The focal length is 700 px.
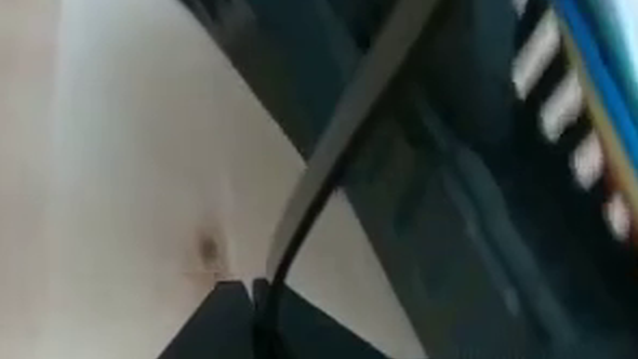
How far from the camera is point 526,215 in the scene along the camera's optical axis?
0.138 meters

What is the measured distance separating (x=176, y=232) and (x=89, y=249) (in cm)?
2.2

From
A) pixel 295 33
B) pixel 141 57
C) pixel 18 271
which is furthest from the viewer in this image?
pixel 141 57

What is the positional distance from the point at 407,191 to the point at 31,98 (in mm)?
105

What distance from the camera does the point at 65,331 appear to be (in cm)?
15.2

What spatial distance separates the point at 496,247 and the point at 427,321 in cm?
2.9

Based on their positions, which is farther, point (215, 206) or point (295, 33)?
point (215, 206)

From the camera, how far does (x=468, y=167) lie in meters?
0.141

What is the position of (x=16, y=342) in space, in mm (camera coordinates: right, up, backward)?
(-68, -37, -149)

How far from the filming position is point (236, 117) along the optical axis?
192 millimetres

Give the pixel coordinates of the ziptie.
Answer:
(357, 113)

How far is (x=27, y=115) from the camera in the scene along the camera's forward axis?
18.0cm

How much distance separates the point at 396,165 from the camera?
0.501 feet

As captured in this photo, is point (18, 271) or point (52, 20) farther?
point (52, 20)

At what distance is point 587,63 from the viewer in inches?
5.29

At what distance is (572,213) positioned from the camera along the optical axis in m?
0.137

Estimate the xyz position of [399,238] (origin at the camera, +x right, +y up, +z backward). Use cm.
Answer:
(1.6, -1.3, -15.9)
